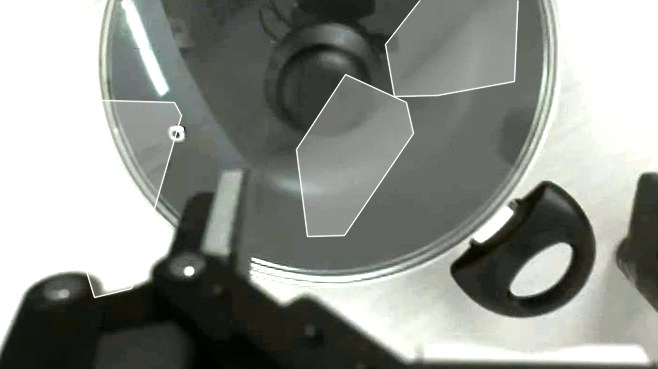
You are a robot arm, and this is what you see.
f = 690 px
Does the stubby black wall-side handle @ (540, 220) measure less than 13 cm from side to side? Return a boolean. true
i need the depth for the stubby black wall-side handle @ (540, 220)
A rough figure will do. around 39 cm
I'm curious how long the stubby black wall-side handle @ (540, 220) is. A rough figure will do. around 8 cm
